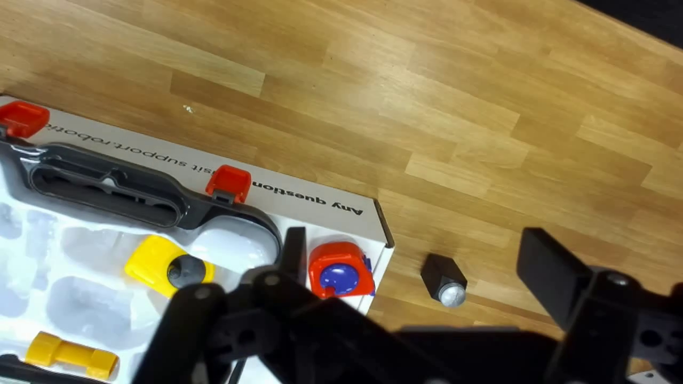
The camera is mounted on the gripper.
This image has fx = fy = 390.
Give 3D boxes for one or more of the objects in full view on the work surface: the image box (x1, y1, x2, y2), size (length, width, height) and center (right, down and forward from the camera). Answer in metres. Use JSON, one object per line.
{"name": "black hexagonal object", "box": [420, 253, 467, 301], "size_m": [0.047, 0.027, 0.059], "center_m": [0.124, 0.101, 0.493]}

